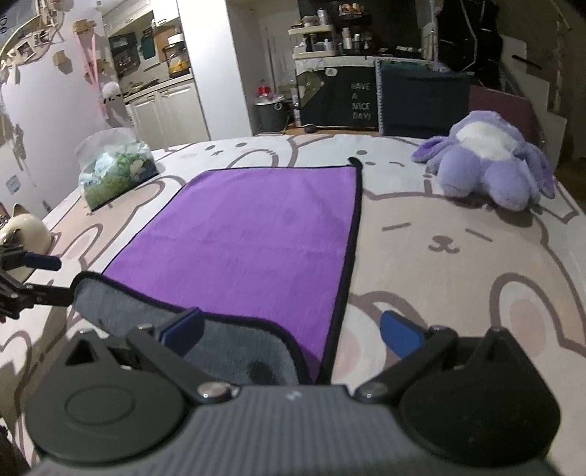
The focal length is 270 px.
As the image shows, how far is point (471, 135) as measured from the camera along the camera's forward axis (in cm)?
31.6

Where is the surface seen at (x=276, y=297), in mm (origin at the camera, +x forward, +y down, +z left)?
(238, 43, 14)

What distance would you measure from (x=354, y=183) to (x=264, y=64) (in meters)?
2.31

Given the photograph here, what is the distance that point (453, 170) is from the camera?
288mm

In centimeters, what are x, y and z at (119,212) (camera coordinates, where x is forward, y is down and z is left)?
(42.5, -6.6, 31.8)

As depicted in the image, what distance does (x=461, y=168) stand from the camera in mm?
282

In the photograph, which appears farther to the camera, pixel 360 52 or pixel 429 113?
pixel 360 52

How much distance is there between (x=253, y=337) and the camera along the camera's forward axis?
0.591ft

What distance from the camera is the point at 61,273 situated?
31.8 cm

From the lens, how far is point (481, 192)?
0.947ft

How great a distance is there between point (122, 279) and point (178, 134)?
2.53 m

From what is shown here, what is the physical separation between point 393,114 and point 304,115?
1.20 metres

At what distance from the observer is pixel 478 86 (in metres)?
1.16

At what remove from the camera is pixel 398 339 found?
112mm

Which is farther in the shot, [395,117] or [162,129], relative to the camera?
[162,129]

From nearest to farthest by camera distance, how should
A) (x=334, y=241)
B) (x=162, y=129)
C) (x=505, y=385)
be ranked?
(x=505, y=385)
(x=334, y=241)
(x=162, y=129)

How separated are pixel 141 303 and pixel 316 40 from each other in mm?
2114
